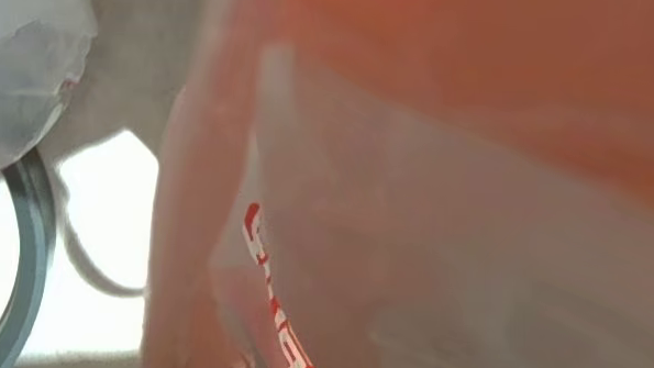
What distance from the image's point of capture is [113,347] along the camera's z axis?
15.47 inches

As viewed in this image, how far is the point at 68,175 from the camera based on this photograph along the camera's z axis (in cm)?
36.2

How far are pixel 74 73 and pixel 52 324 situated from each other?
13.1 cm

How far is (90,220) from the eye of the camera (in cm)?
37.1

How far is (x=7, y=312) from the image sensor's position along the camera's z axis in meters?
0.375

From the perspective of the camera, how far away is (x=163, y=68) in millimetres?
357

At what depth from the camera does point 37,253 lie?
14.55 inches

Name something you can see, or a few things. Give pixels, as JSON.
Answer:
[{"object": "film", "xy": [573, 296]}]

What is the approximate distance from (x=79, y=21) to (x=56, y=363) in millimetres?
192

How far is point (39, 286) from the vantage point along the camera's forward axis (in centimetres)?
37.4

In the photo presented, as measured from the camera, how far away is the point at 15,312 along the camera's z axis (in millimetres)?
376

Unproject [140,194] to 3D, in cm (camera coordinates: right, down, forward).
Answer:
(-9.4, 0.6, 37.3)

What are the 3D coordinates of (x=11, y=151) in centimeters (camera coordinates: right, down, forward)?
(-13.4, -1.3, 32.2)
